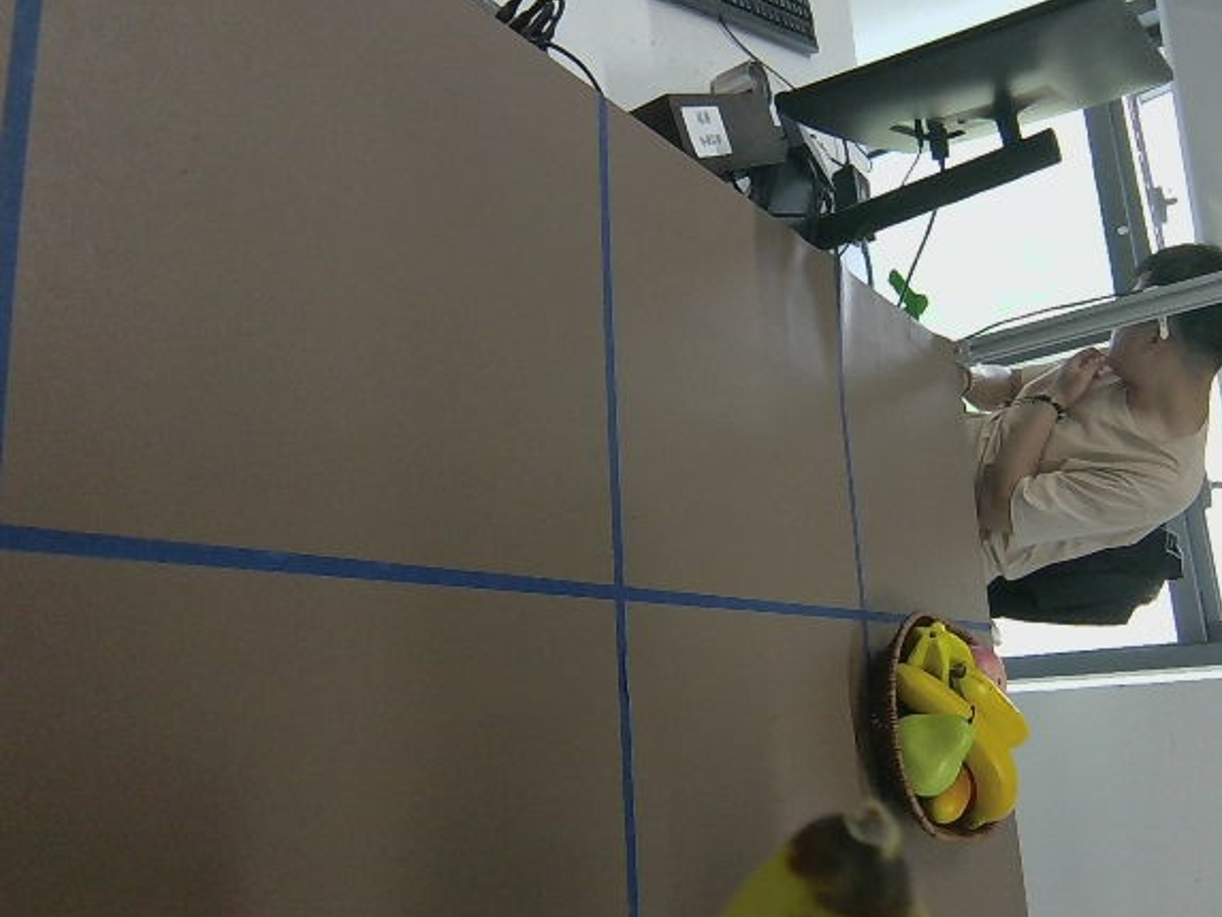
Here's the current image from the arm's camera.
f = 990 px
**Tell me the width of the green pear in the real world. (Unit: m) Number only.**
0.061

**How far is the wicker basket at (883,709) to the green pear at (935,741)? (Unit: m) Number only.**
0.055

